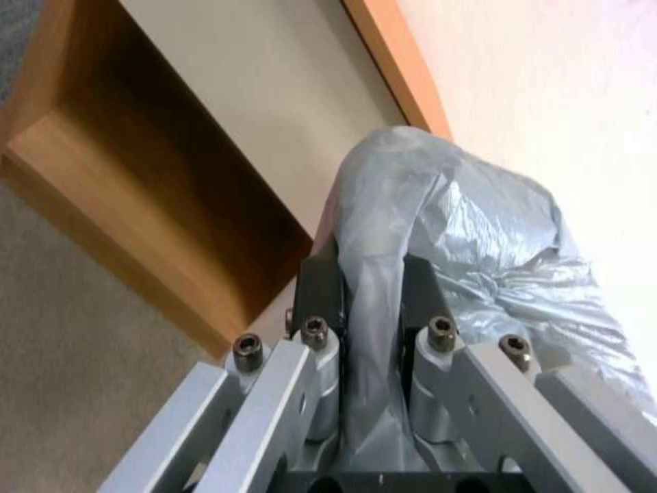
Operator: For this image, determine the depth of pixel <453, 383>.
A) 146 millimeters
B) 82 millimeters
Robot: B) 82 millimeters
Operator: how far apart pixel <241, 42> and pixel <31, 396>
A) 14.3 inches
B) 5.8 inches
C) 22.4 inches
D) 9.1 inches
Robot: A) 14.3 inches
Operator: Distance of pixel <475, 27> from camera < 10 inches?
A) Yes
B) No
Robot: B) No
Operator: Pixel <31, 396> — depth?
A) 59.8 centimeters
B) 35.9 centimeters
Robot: B) 35.9 centimeters
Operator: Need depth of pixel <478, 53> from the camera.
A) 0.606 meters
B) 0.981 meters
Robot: A) 0.606 meters
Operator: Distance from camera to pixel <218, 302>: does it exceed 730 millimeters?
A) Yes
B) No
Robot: B) No
